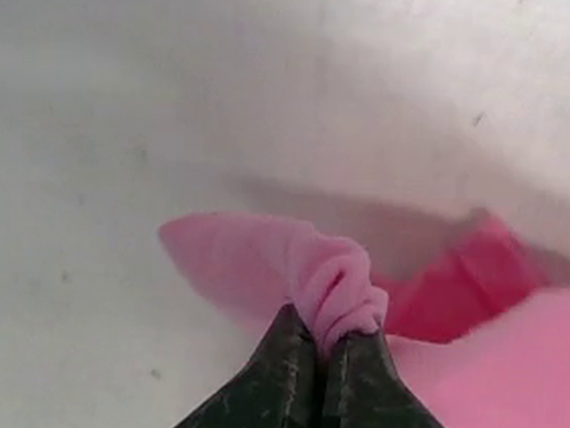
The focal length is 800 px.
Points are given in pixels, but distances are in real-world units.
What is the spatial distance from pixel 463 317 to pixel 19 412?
16.5 cm

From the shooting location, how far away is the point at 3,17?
0.844 ft

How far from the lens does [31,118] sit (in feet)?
0.87

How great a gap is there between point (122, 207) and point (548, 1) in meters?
0.16

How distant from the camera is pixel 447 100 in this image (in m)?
0.26

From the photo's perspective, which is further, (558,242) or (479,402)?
(558,242)

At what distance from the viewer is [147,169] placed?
0.886 feet

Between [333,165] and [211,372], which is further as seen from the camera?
[211,372]

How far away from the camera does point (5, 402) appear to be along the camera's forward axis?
29.7 centimetres

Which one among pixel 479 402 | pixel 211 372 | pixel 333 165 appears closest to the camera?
pixel 479 402

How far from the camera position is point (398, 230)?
0.28 m

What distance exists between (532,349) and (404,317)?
1.77 inches

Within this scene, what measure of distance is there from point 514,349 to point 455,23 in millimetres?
107

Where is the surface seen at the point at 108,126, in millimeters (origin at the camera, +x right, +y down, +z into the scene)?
(-57, -28, 267)

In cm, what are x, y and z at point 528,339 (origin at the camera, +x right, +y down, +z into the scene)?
(7.9, 4.1, 25.2)

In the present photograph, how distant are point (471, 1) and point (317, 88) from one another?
5.7cm

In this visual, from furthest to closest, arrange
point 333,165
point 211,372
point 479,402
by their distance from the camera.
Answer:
1. point 211,372
2. point 333,165
3. point 479,402

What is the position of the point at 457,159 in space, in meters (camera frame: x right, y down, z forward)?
(0.059, -0.019, 0.267)

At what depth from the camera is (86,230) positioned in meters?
0.28

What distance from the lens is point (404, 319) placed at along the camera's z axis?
0.27 meters

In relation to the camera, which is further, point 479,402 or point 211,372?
point 211,372

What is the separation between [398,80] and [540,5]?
5.2 centimetres

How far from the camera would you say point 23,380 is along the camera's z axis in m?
0.29
